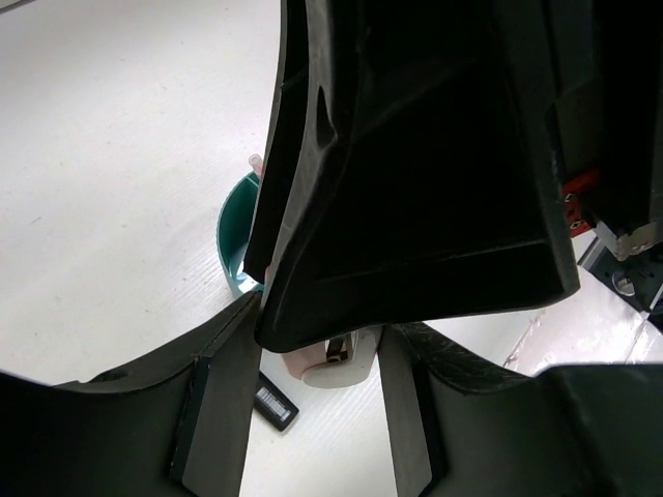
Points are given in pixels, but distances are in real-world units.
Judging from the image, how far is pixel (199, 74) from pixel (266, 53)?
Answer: 4 inches
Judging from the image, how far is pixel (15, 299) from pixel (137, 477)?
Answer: 16 inches
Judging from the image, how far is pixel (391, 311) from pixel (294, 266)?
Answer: 1 inch
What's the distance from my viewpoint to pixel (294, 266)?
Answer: 3 inches
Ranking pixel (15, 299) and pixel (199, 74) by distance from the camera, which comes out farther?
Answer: pixel (199, 74)
